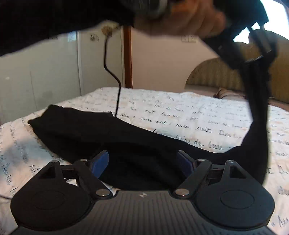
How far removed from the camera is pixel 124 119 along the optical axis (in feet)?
1.255

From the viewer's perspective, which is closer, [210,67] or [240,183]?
[240,183]

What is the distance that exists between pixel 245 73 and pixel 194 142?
16.9cm

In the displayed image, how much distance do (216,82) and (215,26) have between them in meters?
1.352

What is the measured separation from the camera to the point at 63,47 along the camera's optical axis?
848 millimetres

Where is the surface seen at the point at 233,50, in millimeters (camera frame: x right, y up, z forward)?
(112, 94, 127)

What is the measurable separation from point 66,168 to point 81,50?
1321 mm

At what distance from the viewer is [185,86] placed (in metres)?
1.441

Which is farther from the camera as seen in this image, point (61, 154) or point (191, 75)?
point (191, 75)

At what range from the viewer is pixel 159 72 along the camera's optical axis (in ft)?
5.108

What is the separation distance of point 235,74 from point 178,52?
0.678 meters

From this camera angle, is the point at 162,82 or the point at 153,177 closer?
the point at 153,177

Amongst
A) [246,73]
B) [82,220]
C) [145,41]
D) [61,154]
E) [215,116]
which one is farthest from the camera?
[145,41]

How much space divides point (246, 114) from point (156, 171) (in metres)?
0.420

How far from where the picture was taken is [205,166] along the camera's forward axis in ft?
0.268

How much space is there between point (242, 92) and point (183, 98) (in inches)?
40.65

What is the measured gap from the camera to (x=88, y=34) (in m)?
1.065

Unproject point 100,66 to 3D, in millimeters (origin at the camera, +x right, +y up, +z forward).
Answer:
(-488, 623, 1328)

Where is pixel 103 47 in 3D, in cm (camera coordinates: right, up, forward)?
(-47.7, 87.7, 131.7)

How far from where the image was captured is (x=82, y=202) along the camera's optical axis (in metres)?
0.047

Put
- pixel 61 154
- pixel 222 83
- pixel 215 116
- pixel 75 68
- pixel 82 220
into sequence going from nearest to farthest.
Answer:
pixel 82 220, pixel 61 154, pixel 215 116, pixel 75 68, pixel 222 83

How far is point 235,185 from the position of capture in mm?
55

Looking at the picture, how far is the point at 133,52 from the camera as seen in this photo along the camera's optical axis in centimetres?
162.6
